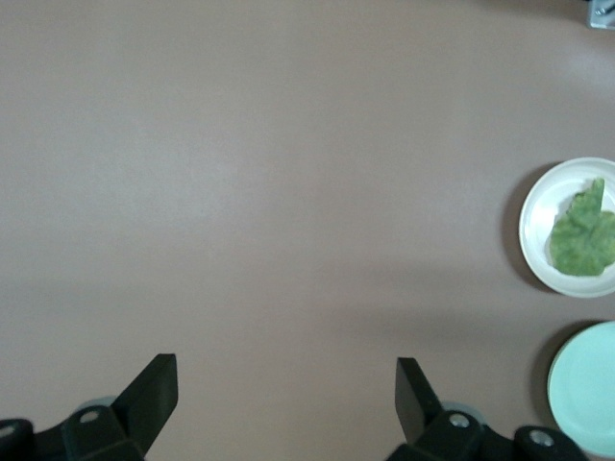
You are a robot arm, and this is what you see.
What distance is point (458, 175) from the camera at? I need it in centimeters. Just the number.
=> 55
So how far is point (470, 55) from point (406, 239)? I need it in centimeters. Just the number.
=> 28
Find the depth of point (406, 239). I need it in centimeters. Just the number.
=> 55
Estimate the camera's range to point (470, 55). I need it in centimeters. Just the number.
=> 54
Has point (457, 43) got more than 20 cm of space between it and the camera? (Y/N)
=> Y.
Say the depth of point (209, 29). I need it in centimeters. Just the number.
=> 53
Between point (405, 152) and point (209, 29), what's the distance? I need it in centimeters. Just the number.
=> 33
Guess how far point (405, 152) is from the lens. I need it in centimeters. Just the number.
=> 54
